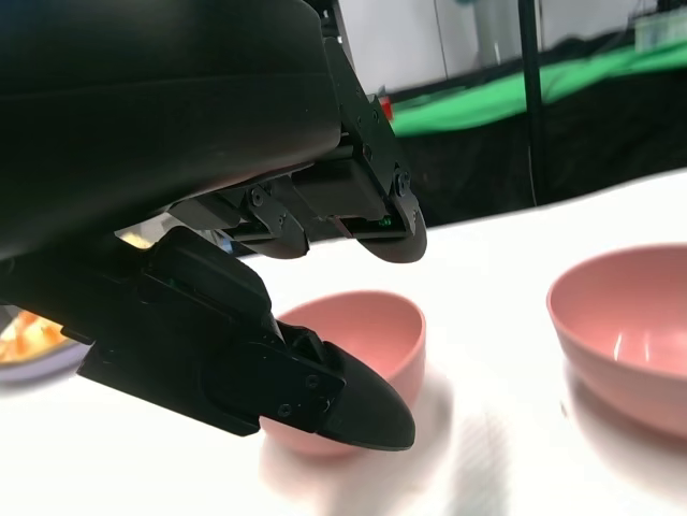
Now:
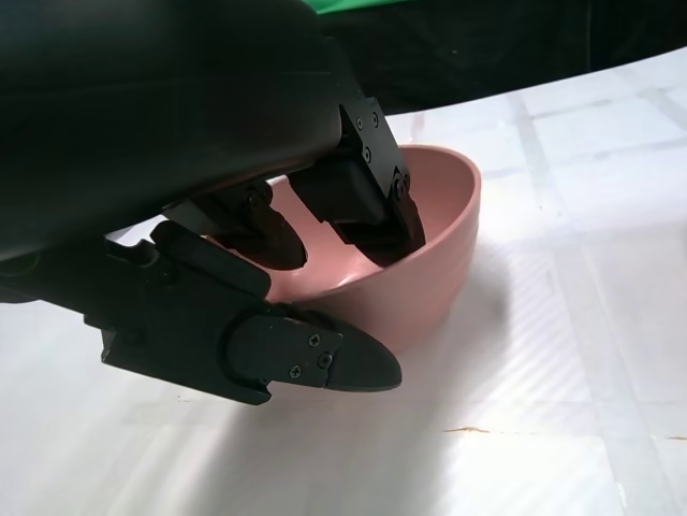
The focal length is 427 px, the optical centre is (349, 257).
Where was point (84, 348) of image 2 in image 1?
[121, 436]
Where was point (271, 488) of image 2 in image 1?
out of view
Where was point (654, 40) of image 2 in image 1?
[583, 175]
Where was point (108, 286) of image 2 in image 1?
on the gripper
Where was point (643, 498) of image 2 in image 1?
out of view
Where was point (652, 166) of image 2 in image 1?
hidden
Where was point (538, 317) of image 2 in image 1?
[468, 412]
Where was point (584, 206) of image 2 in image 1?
[508, 327]
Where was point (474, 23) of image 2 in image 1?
[440, 157]
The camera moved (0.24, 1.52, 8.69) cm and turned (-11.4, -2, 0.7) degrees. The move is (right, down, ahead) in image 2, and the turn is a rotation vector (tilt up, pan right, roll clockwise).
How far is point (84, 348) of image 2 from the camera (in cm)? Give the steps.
In image 1: (121, 436)
Lens distortion: small
Without the rotation = (121, 436) rotated by (11.4, 2, -0.7) degrees = (154, 343)
Shift in x = 154 - 84 = 70 px
Pixels from centre = 154 - 349 = -195 px
Depth = (focal length · move right - pixels from centre · move ahead) / shift = (427 · 0.24 - (-195) · 8.69) / 70 = (102.48 - (-1694.55)) / 70 = 1797.03 / 70 = 25.7 cm
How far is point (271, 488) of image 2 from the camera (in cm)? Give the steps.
In image 1: out of view, so can't triangulate
Depth by eye ≈ 14.3 cm
